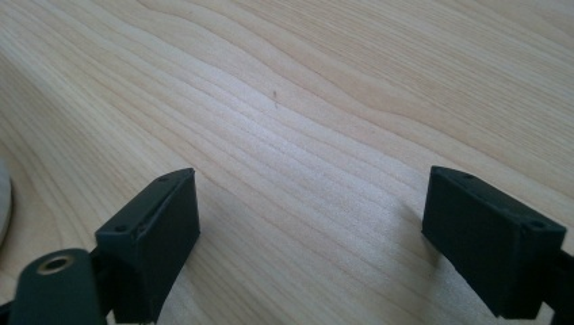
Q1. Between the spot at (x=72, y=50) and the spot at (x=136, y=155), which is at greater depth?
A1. The spot at (x=72, y=50)

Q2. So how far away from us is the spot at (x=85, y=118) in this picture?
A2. 138 mm

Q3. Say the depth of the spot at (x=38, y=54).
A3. 156 mm

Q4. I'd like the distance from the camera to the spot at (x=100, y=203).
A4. 119 mm

